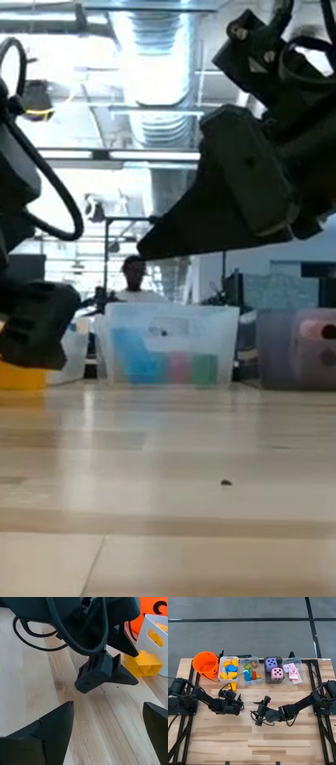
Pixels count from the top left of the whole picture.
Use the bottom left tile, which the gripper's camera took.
Prompt: How far ahead of the fingertips is the orange bucket near (164, 608), measured along the gripper's pointing direction? Reply in plain English.
Response: 33.8 cm more.

Prompt: Which vertical way does the arm shift, in its camera's picture, to aim straight at the orange bucket near (164, 608)? Reply in plain English.
Response: Up, in its own frame.

Prompt: Before grasping the orange bucket near (164, 608), should you move the gripper right?
Response: Yep

